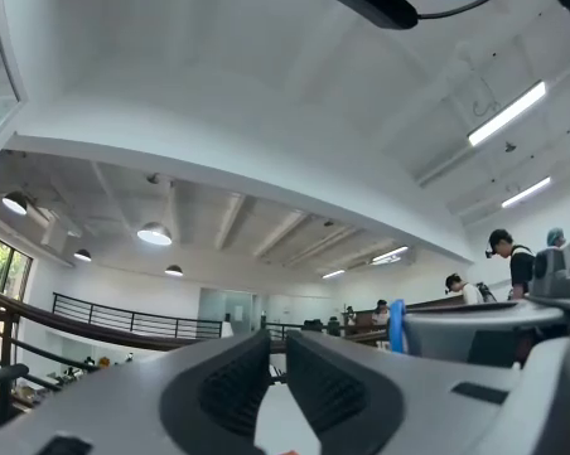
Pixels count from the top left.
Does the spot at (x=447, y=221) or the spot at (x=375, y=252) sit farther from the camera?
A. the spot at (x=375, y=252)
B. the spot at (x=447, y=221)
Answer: A
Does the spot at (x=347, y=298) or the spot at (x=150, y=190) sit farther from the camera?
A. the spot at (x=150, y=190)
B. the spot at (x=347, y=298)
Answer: B
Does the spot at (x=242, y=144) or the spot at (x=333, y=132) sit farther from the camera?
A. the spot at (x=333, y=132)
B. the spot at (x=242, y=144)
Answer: A
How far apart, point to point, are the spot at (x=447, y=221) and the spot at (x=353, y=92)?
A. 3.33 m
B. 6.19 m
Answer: A
